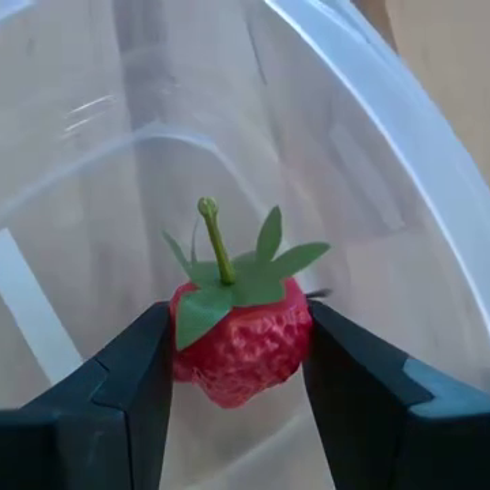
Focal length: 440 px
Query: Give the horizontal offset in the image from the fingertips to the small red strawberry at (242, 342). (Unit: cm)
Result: 0.2 centimeters to the left.
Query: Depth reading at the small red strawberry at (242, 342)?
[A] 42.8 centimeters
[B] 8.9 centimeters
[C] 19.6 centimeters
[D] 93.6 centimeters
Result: [B] 8.9 centimeters
